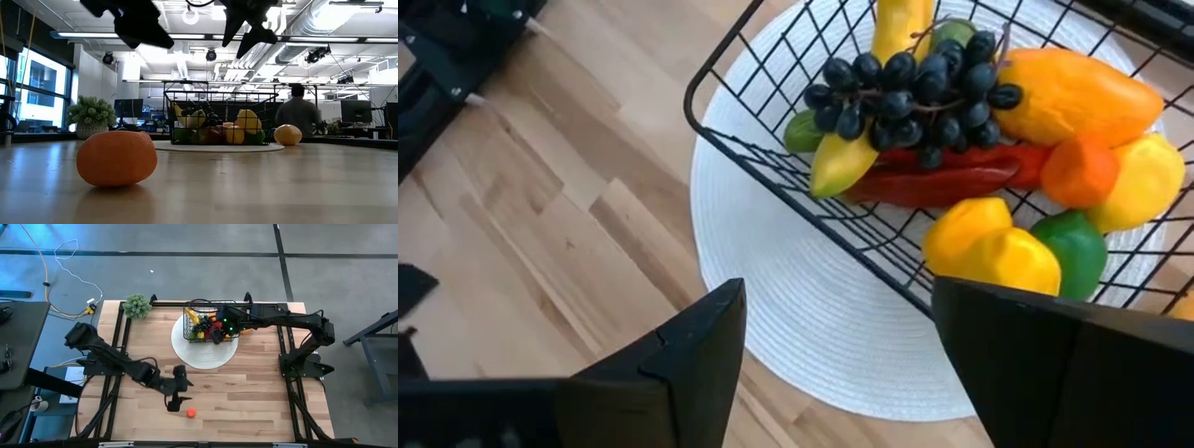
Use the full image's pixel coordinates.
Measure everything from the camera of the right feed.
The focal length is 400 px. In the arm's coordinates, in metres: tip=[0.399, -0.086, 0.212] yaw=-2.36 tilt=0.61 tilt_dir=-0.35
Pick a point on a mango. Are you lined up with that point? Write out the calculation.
Mango: pixel (1076, 92)
Where the gripper would land, going straight down: (895, 298)
Offset right in the picture ≈ 0.120 m
Offset up in the picture ≈ 0.126 m
Picture right, in the arm's axes = (cos(yaw), sin(yaw)) = (cos(-2.36), sin(-2.36)) = (-0.710, -0.704)
Picture up, in the arm's axes = (-sin(yaw), cos(yaw)) = (0.704, -0.710)
Move = offset right * picture right + offset up * picture up = 0.120 * (-0.710, -0.704) + 0.126 * (0.704, -0.710) = (0.004, -0.174) m
Target = tip + move = (0.399, -0.086) + (0.004, -0.174) = (0.403, -0.260) m
Distance to move = sqrt(0.004^2 + (-0.174)^2) = 0.174 m
Lined up (within 0.02 m)? 0.174 >= 0.02, so no
